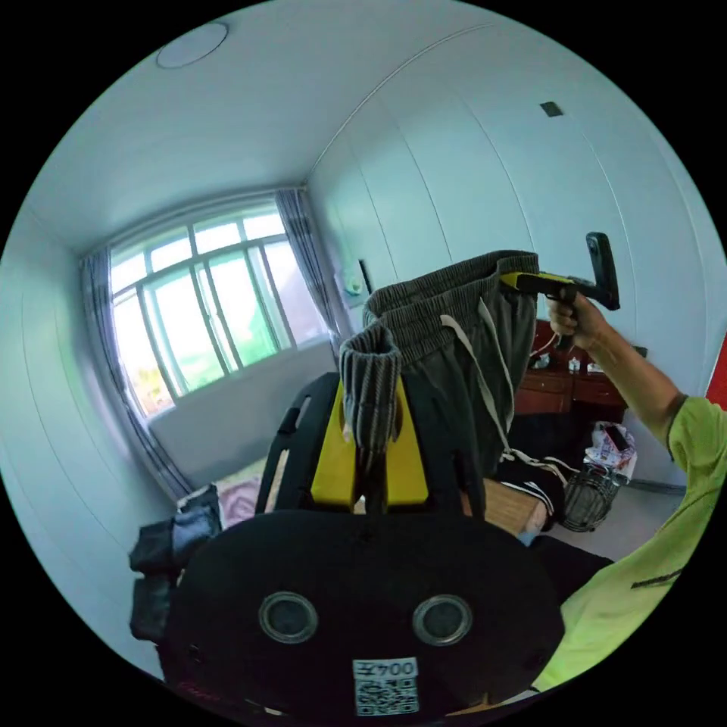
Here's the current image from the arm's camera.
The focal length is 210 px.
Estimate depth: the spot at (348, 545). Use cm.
4.3 cm

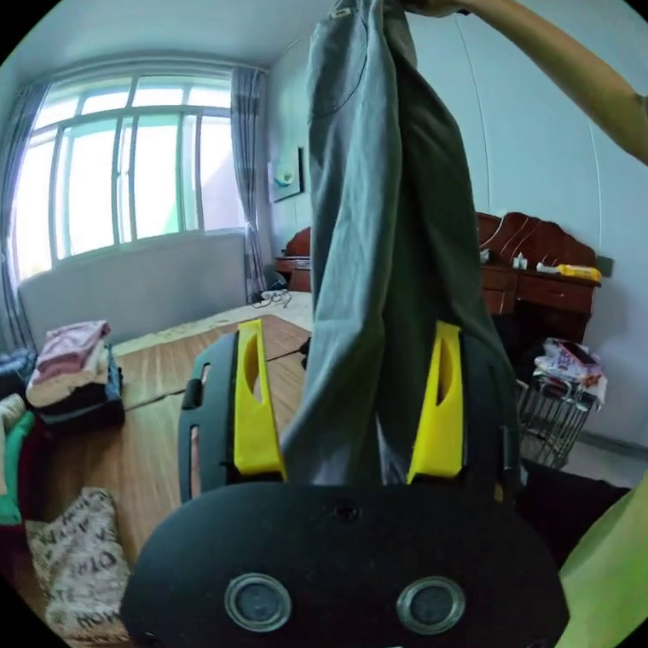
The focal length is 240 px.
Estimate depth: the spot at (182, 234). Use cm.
220.7 cm

